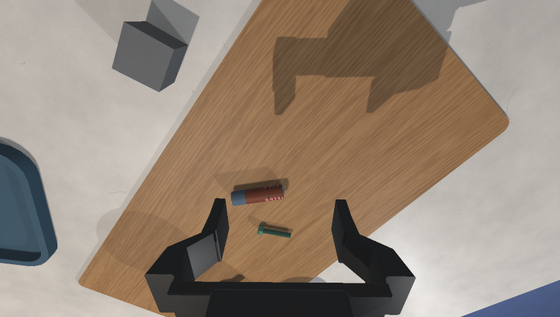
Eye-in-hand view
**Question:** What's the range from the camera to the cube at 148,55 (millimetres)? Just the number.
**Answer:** 163

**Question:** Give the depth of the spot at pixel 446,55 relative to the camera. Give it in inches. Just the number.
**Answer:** 7.7

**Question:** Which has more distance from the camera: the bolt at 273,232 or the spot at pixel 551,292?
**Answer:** spot at pixel 551,292

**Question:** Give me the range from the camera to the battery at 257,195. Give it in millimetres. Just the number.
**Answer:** 239

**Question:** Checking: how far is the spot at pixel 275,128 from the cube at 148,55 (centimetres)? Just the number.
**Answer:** 10.7

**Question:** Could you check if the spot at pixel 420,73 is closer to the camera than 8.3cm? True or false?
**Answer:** False

